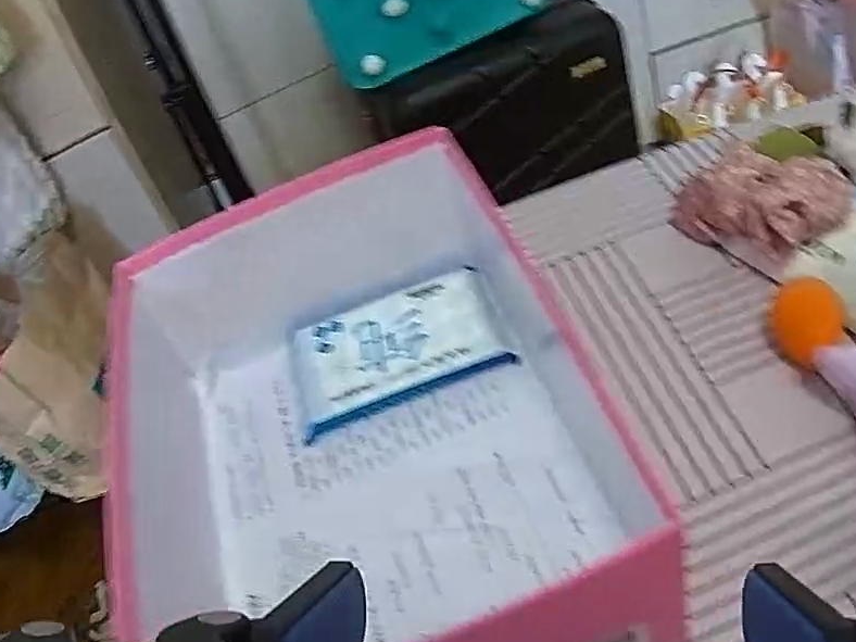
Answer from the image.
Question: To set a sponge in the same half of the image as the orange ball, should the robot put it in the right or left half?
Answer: right

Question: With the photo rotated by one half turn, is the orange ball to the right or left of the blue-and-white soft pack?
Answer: left

